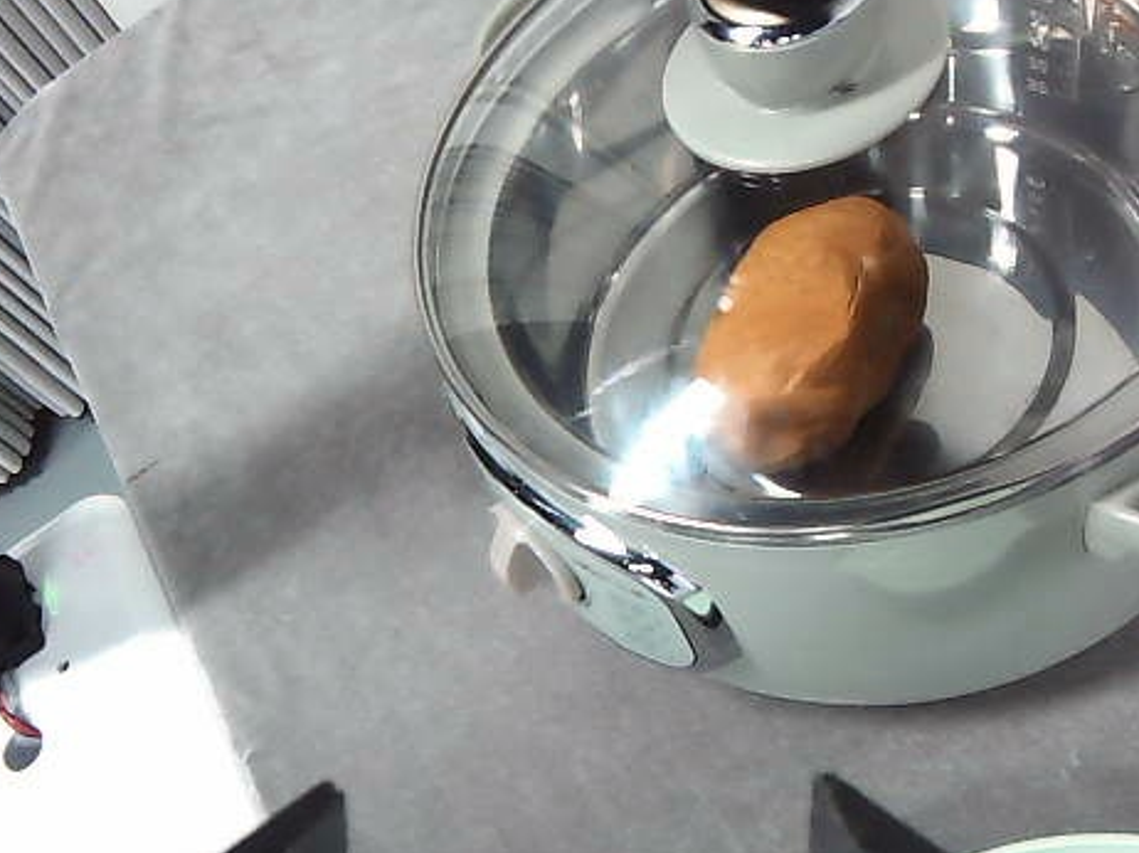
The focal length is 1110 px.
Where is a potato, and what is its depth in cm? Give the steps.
Position in the image: (812, 331)
Edges: (747, 465), (880, 200)
Apparent span = √((880 − 747)² + (465 − 200)²) = 297 px
Real span ≈ 8.9 cm
Distance = focal length × real span ÷ apparent span = 1110 × 8.9 ÷ 297 = 33.3 cm
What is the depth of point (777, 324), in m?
0.324
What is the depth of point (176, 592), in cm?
48.8
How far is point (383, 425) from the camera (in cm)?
49.4
